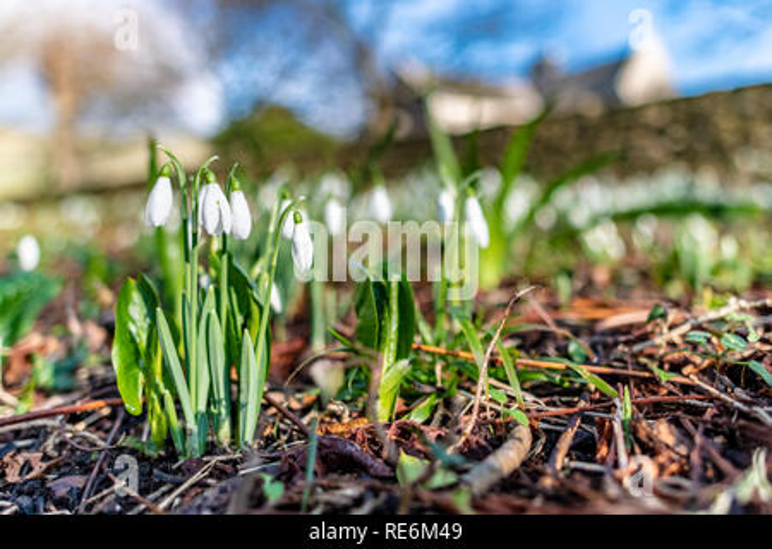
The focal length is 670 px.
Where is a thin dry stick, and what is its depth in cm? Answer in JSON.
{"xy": [548, 364], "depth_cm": 30.6}
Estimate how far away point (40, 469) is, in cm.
28.5
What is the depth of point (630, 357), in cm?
31.9
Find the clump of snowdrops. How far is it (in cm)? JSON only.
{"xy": [206, 318], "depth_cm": 27.1}
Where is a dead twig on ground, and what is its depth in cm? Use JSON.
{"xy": [100, 464], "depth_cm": 28.1}
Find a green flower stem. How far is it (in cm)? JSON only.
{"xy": [265, 319], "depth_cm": 26.9}
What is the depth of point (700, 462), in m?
0.23
